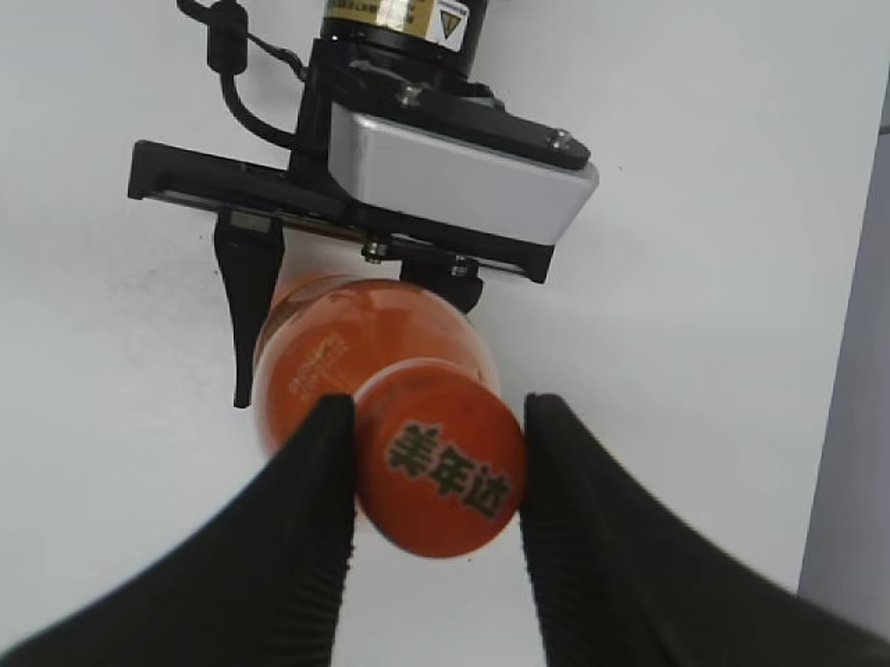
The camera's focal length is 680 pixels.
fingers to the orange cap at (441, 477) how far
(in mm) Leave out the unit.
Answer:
13
